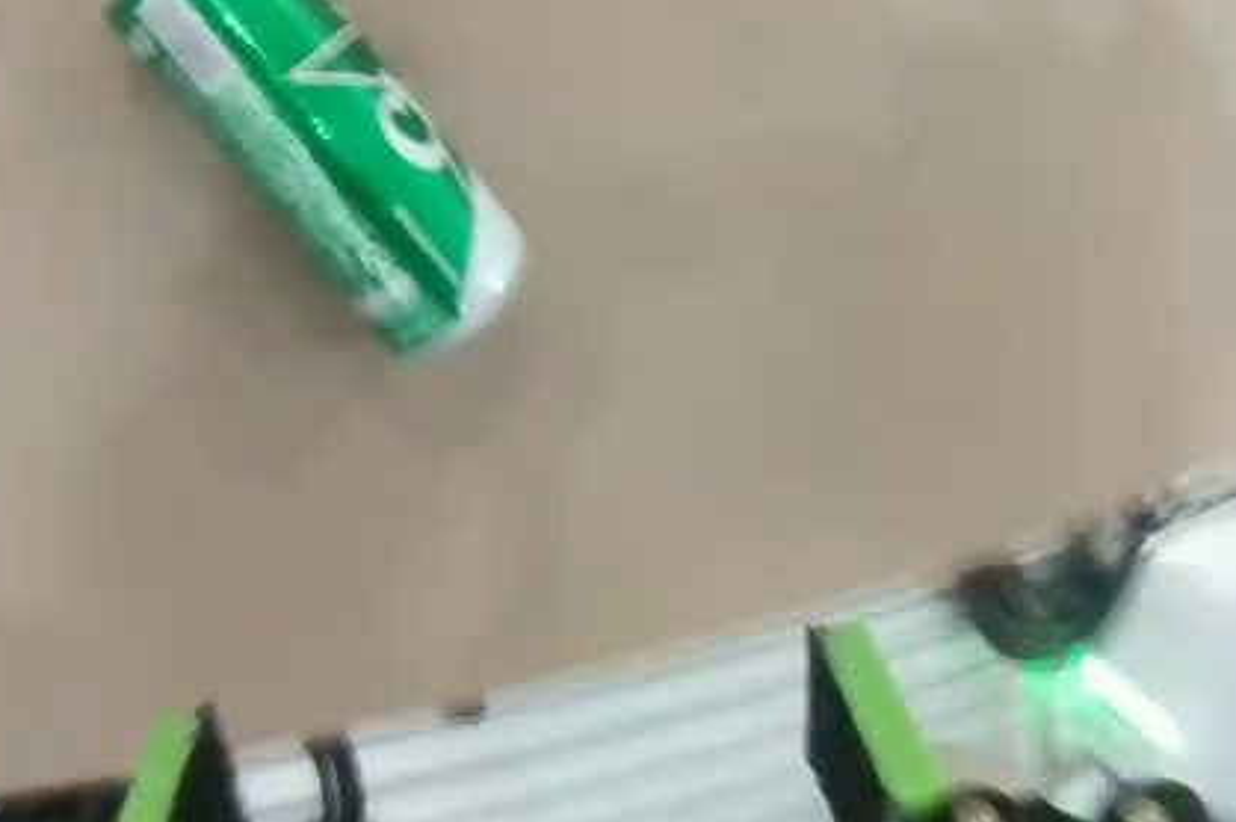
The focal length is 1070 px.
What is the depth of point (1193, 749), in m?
0.521
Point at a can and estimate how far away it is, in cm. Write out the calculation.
Location: (311, 167)
Endpoints: (257, 187), (391, 71)
Span in pixels = sqrt((391 - 257)^2 + (187 - 71)^2) = 177 px
Real span ≈ 4.8 cm
Depth = focal length * real span / span in pixels = 1070 * 4.8 / 177 = 29.0 cm
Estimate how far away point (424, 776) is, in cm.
53.1
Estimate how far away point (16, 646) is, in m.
0.330
